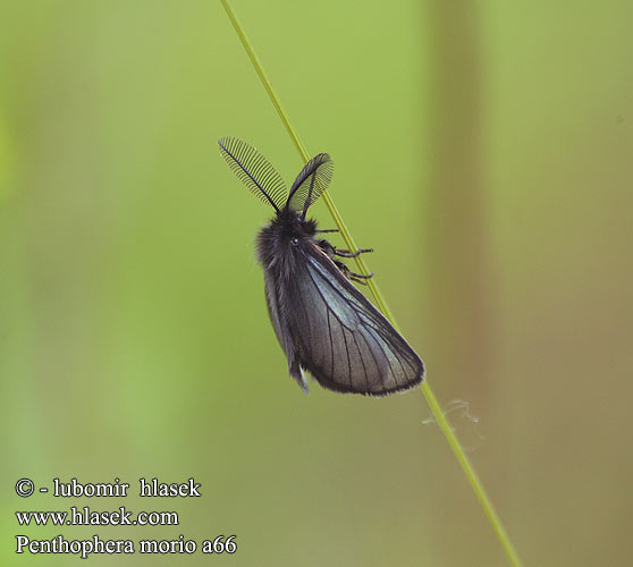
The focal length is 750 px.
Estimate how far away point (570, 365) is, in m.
0.065
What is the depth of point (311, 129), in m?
0.065
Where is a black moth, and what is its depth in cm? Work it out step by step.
Position in the image: (319, 287)
Opposite edges: (239, 140), (373, 394)
Apparent span = sqrt((373 - 239)^2 + (394 - 140)^2) = 287 px
Physical span ≈ 1.9 cm
Distance from the camera = focal length * physical span / apparent span = 750 * 1.9 / 287 = 5.0 cm
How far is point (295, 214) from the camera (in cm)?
5.0
